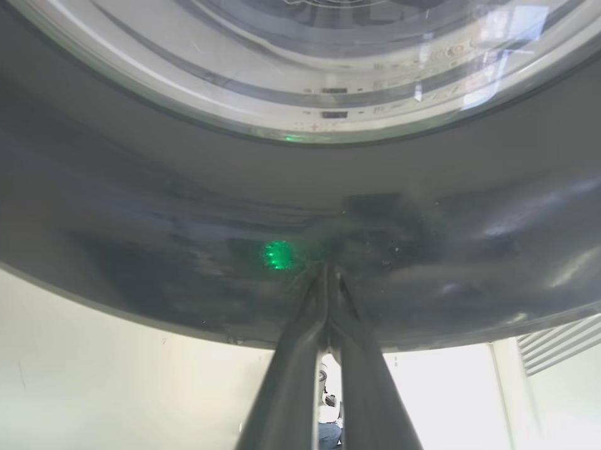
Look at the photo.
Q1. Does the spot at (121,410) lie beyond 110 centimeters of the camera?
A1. no

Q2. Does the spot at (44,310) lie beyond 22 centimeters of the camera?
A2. yes

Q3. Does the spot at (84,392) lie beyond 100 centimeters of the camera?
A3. no

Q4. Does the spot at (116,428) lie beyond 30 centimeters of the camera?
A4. yes

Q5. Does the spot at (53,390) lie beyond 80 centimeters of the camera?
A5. no

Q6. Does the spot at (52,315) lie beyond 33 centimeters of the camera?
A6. yes

